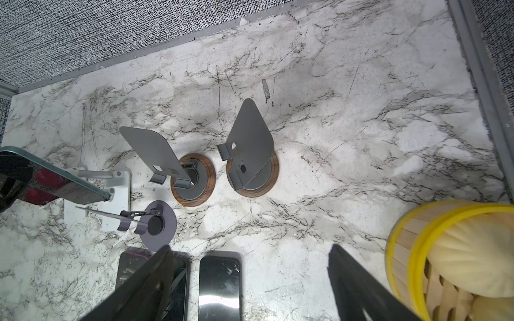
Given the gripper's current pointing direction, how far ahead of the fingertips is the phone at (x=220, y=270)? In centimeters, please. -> 12.1
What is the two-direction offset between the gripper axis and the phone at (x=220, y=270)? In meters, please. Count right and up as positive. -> -0.050, -0.198
